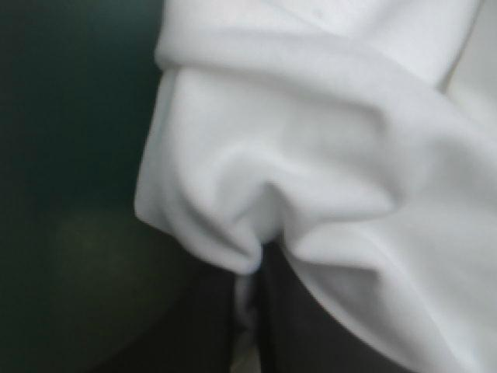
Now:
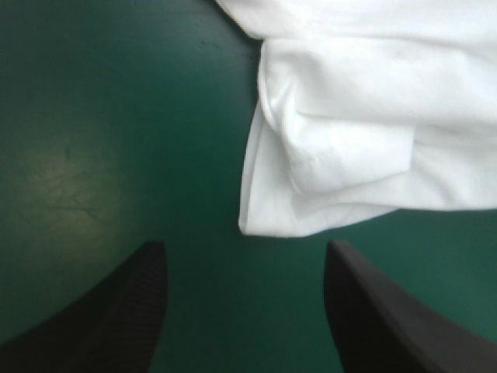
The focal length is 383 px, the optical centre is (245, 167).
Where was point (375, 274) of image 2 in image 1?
on the gripper
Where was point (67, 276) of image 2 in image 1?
out of view
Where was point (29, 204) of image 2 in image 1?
out of view
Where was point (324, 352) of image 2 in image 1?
out of view
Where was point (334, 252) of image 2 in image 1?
on the gripper
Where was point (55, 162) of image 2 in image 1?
out of view
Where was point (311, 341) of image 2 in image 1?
out of view
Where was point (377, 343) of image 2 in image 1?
on the gripper
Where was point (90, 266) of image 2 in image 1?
out of view
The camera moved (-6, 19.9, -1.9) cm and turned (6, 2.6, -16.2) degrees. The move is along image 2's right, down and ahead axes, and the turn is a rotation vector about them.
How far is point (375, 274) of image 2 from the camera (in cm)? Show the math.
Same point in image 1: it moves with the camera, so can't triangulate
Estimated depth ≈ 9.4 cm
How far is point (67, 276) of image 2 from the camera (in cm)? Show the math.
Same point in image 1: out of view, so can't triangulate
Estimated depth ≈ 17.4 cm
